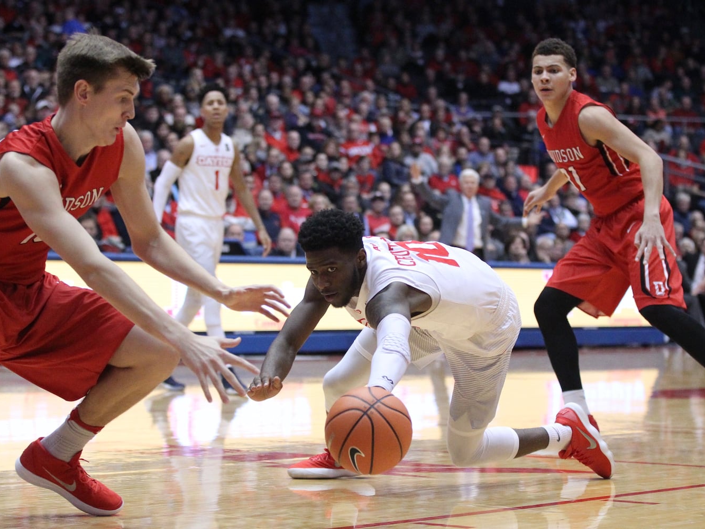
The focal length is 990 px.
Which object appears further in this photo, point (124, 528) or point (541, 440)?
point (541, 440)

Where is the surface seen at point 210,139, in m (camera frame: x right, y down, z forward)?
(-1.18, -1.03, 8.18)

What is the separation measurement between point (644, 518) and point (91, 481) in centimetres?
195

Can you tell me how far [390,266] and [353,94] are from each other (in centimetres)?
1389

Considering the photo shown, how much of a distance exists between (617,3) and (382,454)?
74.4 ft

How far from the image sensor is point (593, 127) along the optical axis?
5067mm

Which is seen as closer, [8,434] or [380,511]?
[380,511]

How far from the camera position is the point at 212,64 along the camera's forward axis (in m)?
15.7

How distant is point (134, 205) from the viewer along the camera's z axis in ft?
12.5

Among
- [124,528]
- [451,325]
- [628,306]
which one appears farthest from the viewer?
[628,306]

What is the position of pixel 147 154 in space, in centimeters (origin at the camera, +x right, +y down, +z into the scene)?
(-256, -137, 1236)

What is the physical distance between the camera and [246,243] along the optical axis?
1226 cm

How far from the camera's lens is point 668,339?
48.2 feet

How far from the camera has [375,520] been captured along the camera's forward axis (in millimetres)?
3319

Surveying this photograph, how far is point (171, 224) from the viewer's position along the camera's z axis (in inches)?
450

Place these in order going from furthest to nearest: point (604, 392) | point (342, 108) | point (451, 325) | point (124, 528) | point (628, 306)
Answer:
1. point (342, 108)
2. point (628, 306)
3. point (604, 392)
4. point (451, 325)
5. point (124, 528)

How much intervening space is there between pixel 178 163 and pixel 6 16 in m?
7.74

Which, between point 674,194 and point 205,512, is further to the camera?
point 674,194

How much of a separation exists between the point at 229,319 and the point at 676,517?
7638 millimetres

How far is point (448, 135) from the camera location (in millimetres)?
16584

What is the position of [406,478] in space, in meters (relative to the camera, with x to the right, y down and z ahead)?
(0.23, 0.92, 4.26)

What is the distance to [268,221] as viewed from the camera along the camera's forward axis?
40.8 ft

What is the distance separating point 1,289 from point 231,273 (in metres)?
7.05
